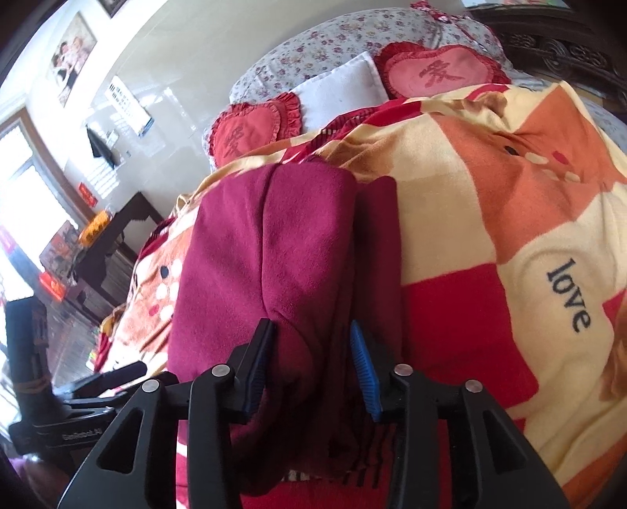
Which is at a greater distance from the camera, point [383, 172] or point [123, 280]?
point [123, 280]
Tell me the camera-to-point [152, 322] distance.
about 34.2 cm
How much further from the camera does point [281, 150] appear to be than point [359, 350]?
about 41.1 cm
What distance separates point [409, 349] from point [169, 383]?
about 16.6 cm
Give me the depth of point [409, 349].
about 12.7 cm
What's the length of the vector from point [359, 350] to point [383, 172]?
about 17.6 cm
